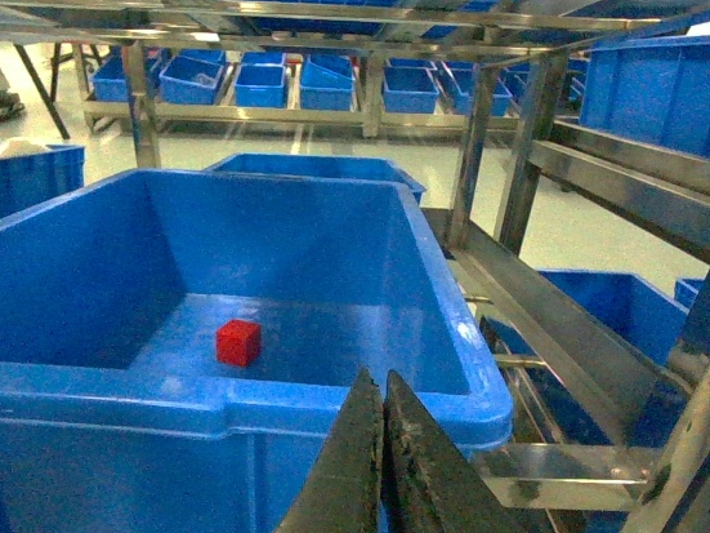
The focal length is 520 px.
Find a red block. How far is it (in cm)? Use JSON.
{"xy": [237, 336], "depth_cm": 53.3}
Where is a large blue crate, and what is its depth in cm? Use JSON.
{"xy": [80, 426], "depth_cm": 20.3}
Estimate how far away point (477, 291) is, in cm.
93.7
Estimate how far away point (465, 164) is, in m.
1.026
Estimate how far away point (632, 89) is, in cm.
87.7
